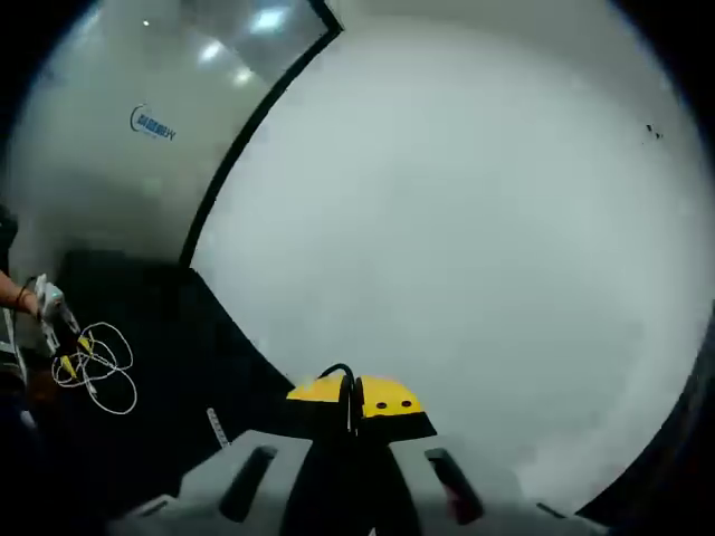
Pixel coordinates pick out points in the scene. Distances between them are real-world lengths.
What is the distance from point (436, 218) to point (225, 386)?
0.70 meters

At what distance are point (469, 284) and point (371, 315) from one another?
0.26 metres

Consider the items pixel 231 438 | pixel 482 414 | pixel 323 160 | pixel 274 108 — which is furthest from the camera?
pixel 274 108

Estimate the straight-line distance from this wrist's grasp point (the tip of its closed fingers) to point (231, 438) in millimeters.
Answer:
470

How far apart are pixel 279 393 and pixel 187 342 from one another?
1.033 feet

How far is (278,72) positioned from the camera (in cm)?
83.8

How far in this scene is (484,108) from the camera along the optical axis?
537 mm

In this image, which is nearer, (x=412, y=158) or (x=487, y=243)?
(x=487, y=243)

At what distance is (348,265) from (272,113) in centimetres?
86.3

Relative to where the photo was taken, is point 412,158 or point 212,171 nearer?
point 412,158

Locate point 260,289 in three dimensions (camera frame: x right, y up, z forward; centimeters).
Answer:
(-32.8, -7.8, 76.0)

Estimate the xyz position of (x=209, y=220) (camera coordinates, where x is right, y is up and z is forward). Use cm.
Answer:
(-70.3, 22.3, 95.6)

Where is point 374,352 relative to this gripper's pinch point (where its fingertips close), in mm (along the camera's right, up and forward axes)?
(37, -167, 457)

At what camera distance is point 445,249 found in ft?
1.81

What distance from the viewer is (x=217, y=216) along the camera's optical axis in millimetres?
932

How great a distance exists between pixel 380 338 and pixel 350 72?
1.05 meters

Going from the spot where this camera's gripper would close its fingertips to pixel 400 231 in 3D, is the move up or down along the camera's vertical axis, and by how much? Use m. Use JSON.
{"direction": "up", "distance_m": 0.147}

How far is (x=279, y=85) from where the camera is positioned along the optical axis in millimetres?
892

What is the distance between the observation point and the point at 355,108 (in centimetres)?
71.2

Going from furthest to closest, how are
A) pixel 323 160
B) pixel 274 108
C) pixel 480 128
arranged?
pixel 274 108
pixel 323 160
pixel 480 128

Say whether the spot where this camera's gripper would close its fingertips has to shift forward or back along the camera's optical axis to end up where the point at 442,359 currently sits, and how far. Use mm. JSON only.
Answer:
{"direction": "forward", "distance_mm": 390}

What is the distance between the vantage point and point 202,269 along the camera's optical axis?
3.050 ft

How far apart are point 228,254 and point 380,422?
37.68 inches

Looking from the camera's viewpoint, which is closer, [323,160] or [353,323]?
[353,323]

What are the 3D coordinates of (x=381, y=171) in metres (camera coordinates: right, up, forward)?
(0.073, 0.278, 0.643)

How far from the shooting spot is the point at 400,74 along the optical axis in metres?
0.67

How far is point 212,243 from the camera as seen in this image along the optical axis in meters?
0.92
